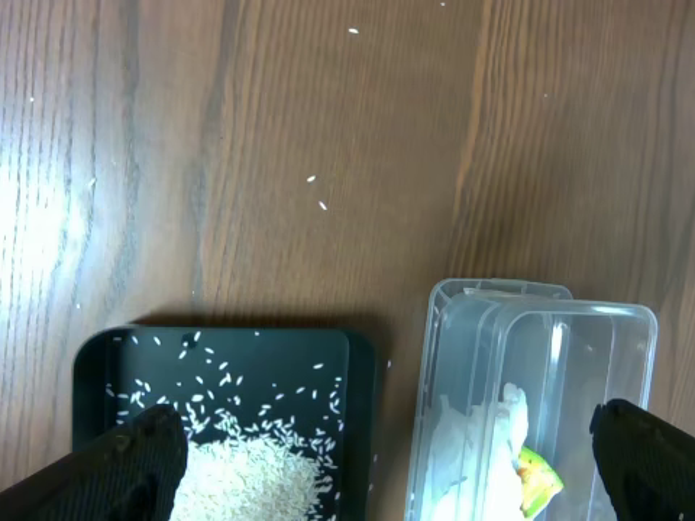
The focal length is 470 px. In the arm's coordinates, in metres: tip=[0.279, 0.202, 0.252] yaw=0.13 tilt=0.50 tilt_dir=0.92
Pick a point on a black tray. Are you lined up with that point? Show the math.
Black tray: pixel (271, 355)
Where the gripper would land: (255, 269)
Offset right in the image ≈ 0.010 m
Offset up in the image ≈ -0.064 m
Image right, in the arm's axes = (cos(yaw), sin(yaw)) = (cos(0.13), sin(0.13)) = (0.992, 0.130)
Image up, in the arm's axes = (-sin(yaw), cos(yaw)) = (-0.130, 0.992)
Move = offset right × image right + offset up × image up = 0.010 × (0.992, 0.130) + (-0.064) × (-0.130, 0.992) = (0.018, -0.062) m
New position = tip + move = (0.279, 0.202) + (0.018, -0.062) = (0.297, 0.140) m
Length of the move = √(0.018² + (-0.062)²) = 0.065 m
Lined up (within 0.02 m)? 0.065 ≥ 0.02, so no
